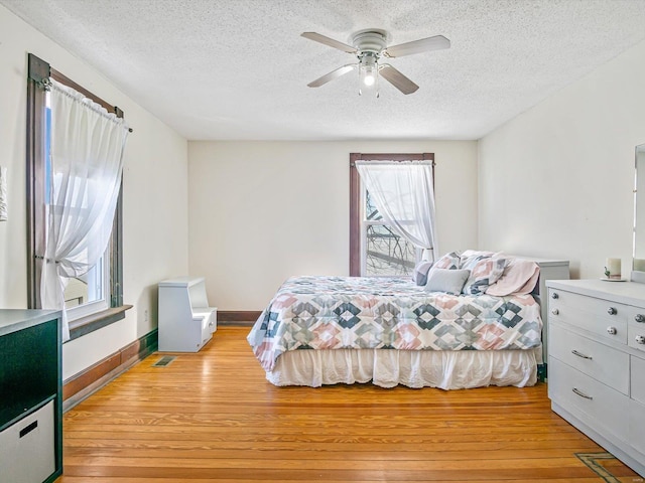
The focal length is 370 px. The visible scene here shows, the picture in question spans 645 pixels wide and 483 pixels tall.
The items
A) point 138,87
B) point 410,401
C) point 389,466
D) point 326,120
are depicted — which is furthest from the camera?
point 326,120

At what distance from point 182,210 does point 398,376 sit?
3.33 meters

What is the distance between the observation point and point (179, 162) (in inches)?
181

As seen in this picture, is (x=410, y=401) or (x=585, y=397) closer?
(x=585, y=397)

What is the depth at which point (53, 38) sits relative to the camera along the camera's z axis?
2365mm

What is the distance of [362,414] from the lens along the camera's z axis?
96.5 inches

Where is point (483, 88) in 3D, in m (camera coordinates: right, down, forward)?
(1.36, -1.30, 3.10)

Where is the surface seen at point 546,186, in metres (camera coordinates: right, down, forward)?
(2.05, -0.50, 3.35)

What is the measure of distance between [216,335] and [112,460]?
2.45 m

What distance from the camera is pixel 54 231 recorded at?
2.32m

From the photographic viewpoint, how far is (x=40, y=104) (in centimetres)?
228

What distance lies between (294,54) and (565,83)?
222 centimetres

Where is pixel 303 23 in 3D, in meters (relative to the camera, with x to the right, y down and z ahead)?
(-0.11, -1.28, 2.15)

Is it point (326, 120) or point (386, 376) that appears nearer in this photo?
point (386, 376)

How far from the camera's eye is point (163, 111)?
371 centimetres

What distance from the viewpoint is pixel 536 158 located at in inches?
138

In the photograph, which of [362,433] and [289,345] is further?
[289,345]

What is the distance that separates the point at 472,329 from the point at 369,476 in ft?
4.78

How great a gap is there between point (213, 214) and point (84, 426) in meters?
2.98

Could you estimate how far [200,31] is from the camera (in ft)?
7.31

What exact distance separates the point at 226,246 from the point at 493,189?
3443 millimetres

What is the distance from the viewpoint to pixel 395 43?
2.40 m

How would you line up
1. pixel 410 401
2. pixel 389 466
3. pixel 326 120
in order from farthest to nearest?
pixel 326 120 > pixel 410 401 > pixel 389 466
